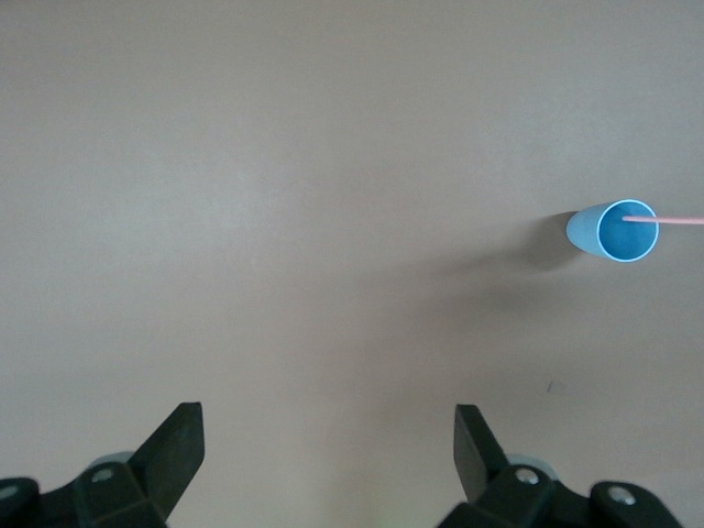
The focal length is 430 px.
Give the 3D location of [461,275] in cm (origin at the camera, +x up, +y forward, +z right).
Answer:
(-1.0, 63.6, 15.8)

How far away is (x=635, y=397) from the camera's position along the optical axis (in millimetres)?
659

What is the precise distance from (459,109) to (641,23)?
28.1cm

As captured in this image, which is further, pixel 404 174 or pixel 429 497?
pixel 429 497

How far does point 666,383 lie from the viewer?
0.657m

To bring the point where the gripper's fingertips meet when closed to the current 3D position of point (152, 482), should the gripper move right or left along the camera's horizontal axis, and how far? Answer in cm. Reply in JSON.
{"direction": "left", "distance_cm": 4.5}

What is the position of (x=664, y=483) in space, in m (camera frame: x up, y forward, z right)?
(-0.343, 0.675, 0.494)

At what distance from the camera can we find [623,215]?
1.875ft

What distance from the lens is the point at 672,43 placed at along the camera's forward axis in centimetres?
60.0

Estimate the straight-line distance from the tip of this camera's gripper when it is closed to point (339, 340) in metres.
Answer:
0.484

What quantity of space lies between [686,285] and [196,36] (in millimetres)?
809

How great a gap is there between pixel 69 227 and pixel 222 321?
0.864 ft

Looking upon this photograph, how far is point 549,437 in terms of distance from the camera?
66.5 cm

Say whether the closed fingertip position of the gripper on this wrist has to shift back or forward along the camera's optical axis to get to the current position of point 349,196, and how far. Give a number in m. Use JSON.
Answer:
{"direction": "forward", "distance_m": 0.457}

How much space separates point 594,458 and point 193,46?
2.844ft

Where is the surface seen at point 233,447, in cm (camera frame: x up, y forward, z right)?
(-27.9, 66.4, -19.0)

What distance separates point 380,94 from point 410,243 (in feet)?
0.716

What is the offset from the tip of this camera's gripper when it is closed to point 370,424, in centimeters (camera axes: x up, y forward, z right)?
(-17.9, 49.7, 3.3)

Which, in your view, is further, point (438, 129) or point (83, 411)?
point (83, 411)

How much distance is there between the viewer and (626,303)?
2.110 feet

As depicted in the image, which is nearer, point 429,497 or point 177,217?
point 177,217

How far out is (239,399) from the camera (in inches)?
25.78

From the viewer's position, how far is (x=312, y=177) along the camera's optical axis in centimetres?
61.8

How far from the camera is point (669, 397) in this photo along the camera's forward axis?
2.164 feet

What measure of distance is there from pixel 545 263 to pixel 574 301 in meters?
0.076
